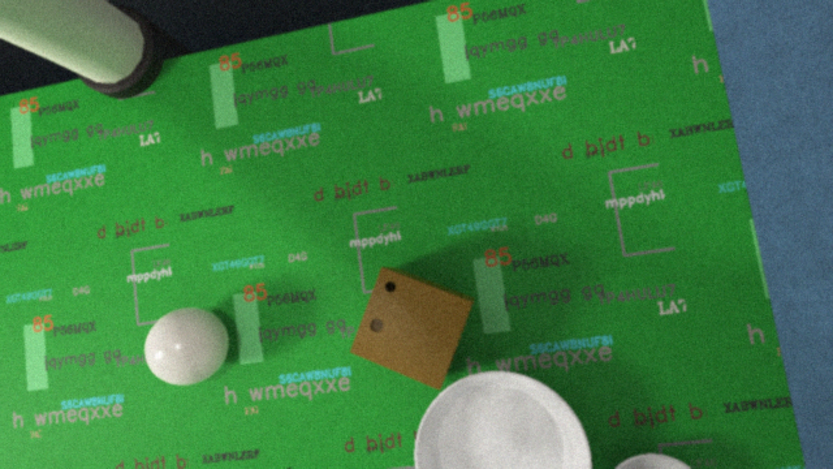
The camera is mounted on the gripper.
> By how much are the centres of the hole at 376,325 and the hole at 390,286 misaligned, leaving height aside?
0.032 m.
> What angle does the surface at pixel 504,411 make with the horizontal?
0 degrees.
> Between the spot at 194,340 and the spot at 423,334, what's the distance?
0.192 m.
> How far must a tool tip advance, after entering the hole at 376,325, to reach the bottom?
0.006 m.
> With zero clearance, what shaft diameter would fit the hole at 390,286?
0.009 m.
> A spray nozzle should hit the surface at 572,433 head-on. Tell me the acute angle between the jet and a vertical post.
57 degrees.
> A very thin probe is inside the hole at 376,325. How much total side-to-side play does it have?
0.011 m.
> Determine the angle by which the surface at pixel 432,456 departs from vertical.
34 degrees.
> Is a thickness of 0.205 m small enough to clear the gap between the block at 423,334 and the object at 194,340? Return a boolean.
False
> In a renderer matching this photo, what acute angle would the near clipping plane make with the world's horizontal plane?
10 degrees.
